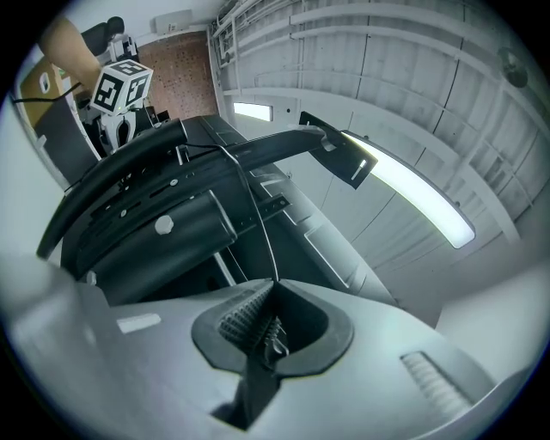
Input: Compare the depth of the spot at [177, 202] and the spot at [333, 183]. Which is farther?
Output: Checking the spot at [177, 202] against the spot at [333, 183], the farther from the camera turns out to be the spot at [333, 183].
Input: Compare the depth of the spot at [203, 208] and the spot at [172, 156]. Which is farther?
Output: Checking the spot at [203, 208] against the spot at [172, 156], the farther from the camera turns out to be the spot at [172, 156].
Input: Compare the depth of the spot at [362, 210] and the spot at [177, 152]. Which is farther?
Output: Checking the spot at [362, 210] against the spot at [177, 152], the farther from the camera turns out to be the spot at [362, 210].
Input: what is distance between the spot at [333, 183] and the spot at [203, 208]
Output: The 3D distance between the spot at [333, 183] and the spot at [203, 208] comes to 1778 mm.
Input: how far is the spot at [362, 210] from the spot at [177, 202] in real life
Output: The real-world distance between the spot at [177, 202] and the spot at [362, 210] is approximately 1759 mm.
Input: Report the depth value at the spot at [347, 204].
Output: The distance between the lens and the spot at [347, 204] is 1598 mm.
